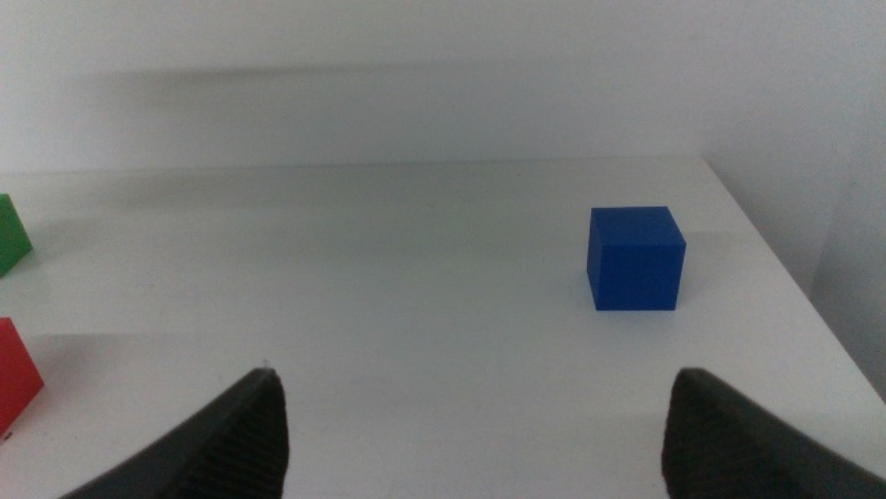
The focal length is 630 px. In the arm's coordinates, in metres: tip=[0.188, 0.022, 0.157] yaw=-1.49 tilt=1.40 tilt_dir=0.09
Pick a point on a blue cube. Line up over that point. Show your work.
Blue cube: pixel (634, 243)
Going straight down, the gripper lands: below the image
Gap right in the image: about 0.107 m
Gap up in the image: about 0.251 m
Image right, in the arm's axes = (cos(yaw), sin(yaw)) = (cos(-1.49), sin(-1.49)) = (0.081, -0.997)
Image up, in the arm's axes = (-sin(yaw), cos(yaw)) = (0.997, 0.081)
Move = gap right * image right + gap up * image up = 0.107 * (0.081, -0.997) + 0.251 * (0.997, 0.081) = (0.259, -0.086) m
New position = tip + move = (0.188, 0.022) + (0.259, -0.086) = (0.447, -0.064) m
Length of the move = sqrt(0.259^2 + (-0.086)^2) = 0.273 m
Already lined up (within 0.02 m)? 0.273 >= 0.02, so no
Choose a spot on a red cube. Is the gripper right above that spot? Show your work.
Red cube: pixel (20, 376)
Going straight down, the gripper lands: below the image
Gap right in the image: about -0.249 m
Gap up in the image: about 0.180 m
Image right, in the arm's axes = (cos(yaw), sin(yaw)) = (cos(-1.49), sin(-1.49)) = (0.081, -0.997)
Image up, in the arm's axes = (-sin(yaw), cos(yaw)) = (0.997, 0.081)
Move = gap right * image right + gap up * image up = -0.249 * (0.081, -0.997) + 0.180 * (0.997, 0.081) = (0.159, 0.263) m
New position = tip + move = (0.188, 0.022) + (0.159, 0.263) = (0.347, 0.285) m
Length of the move = sqrt(0.159^2 + 0.263^2) = 0.307 m
Lined up (within 0.02 m)? 0.307 >= 0.02, so no
